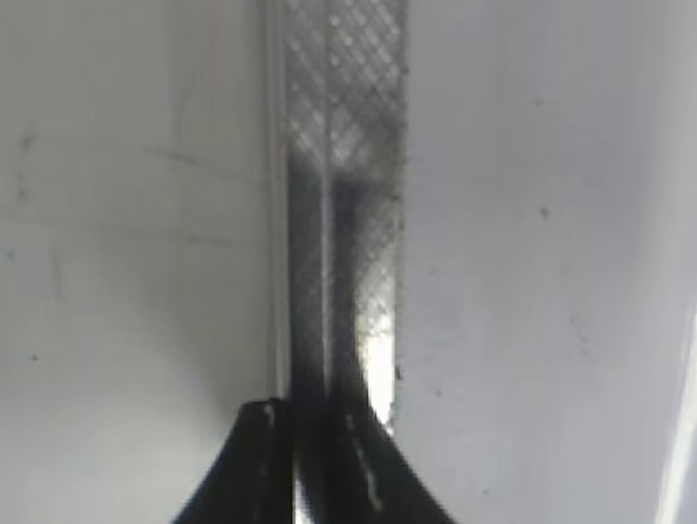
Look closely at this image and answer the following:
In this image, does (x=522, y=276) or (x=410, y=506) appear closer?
(x=410, y=506)

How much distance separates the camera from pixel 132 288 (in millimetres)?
118

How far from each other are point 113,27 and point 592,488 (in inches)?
4.17

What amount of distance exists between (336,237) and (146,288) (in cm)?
2.9

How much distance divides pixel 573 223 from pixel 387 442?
0.04 metres

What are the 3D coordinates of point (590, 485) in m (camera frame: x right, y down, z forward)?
(0.040, 0.037, 0.141)

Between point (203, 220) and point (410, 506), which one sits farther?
point (203, 220)

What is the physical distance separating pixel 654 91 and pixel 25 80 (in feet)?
0.29

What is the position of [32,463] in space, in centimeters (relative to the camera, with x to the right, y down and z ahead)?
(-4.9, 3.1, 12.4)

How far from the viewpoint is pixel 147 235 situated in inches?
4.56

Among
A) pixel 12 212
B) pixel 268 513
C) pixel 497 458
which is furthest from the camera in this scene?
pixel 497 458

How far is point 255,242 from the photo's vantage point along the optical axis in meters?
0.12

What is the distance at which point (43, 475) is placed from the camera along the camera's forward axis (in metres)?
0.12

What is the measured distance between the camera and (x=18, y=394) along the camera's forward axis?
0.394 feet

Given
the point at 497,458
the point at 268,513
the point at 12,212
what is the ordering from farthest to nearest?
the point at 497,458 → the point at 12,212 → the point at 268,513

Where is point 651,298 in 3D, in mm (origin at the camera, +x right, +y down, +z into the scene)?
(47, 6, 131)

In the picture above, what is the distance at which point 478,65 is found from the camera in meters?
0.11

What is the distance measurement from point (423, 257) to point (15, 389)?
64 millimetres

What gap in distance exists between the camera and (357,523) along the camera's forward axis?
0.09 metres

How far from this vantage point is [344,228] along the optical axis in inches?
4.54

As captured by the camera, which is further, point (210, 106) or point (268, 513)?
point (210, 106)

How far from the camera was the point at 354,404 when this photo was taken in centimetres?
12.1

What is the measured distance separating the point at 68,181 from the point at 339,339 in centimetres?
4.5
